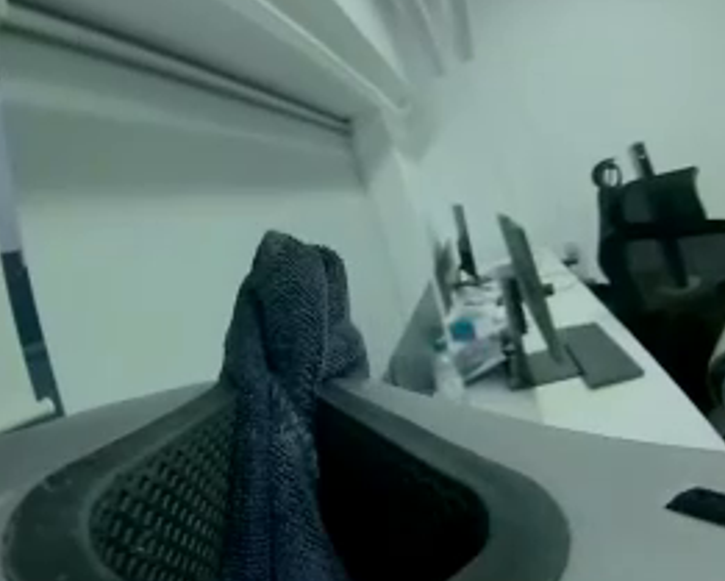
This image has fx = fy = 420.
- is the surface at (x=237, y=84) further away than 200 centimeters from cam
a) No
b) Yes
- a
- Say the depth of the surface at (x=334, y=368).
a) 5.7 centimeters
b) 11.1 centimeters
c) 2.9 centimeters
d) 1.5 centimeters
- b
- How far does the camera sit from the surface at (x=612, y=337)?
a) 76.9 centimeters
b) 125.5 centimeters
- b
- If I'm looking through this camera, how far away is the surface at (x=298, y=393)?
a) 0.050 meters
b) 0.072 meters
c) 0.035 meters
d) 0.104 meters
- d
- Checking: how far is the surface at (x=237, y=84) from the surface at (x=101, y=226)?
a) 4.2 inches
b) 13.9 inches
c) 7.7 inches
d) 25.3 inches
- d
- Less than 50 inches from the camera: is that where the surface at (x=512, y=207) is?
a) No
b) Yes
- a
